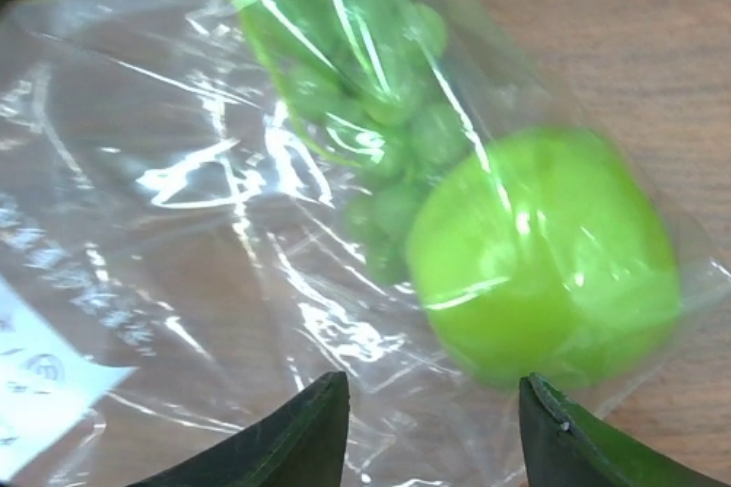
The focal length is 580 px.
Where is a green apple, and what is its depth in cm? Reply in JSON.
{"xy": [539, 254], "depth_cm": 14.1}
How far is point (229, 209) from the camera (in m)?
0.201
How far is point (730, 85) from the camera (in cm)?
19.2
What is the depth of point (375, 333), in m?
0.209
